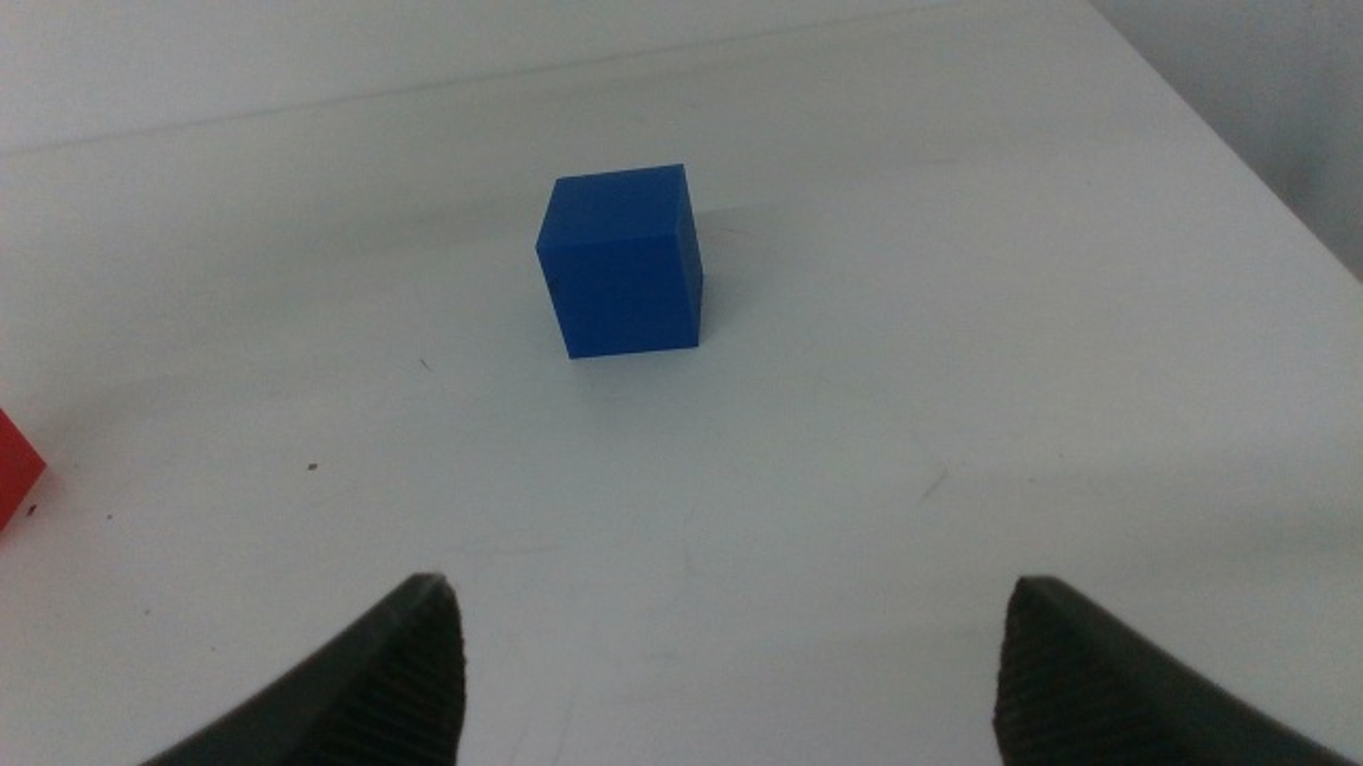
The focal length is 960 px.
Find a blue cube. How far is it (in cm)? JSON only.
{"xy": [620, 262], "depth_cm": 33.7}
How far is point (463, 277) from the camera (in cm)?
43.1
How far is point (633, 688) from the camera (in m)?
0.250
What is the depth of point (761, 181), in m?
0.453
